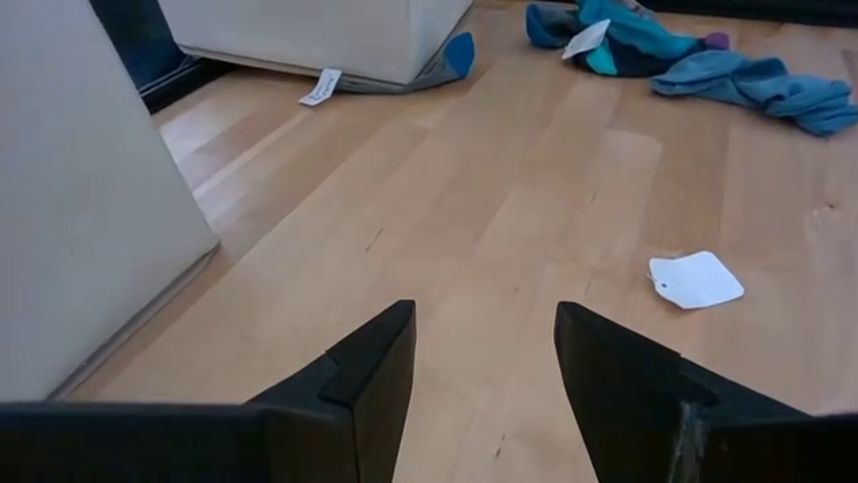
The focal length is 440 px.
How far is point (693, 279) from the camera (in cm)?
25.8
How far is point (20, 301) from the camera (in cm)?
19.8
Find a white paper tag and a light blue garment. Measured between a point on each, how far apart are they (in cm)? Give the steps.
White paper tag: pixel (323, 91), depth: about 44.8 cm
Light blue garment: pixel (716, 74), depth: about 39.1 cm
Difference in the image plane: about 37.1 cm
Depth difference = 44.8 - 39.1 = 5.7 cm
Distance = sqrt(difference in the image plane^2 + depth difference^2) = sqrt(37.1^2 + 5.7^2) = 37.5 cm
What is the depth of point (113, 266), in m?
0.23
